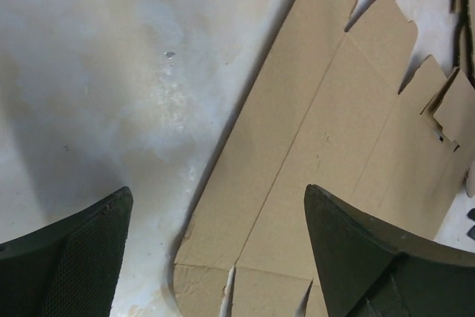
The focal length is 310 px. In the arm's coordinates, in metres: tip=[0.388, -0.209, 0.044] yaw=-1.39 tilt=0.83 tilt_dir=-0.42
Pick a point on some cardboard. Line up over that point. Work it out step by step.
Cardboard: pixel (329, 131)
Where the gripper would land: (194, 178)
Offset right in the image ≈ 0.109 m
Offset up in the image ≈ 0.019 m
Image right, in the arm's axes = (cos(yaw), sin(yaw)) = (cos(-1.39), sin(-1.39)) = (0.180, -0.984)
Image up, in the arm's axes = (-sin(yaw), cos(yaw)) = (0.984, 0.180)
Move = offset right × image right + offset up × image up = 0.109 × (0.180, -0.984) + 0.019 × (0.984, 0.180) = (0.038, -0.104) m
New position = tip + move = (0.388, -0.209) + (0.038, -0.104) = (0.426, -0.313) m
Length of the move = √(0.038² + (-0.104)²) = 0.111 m
Lined up before the move (within 0.02 m)? 0.111 ≥ 0.02, so no
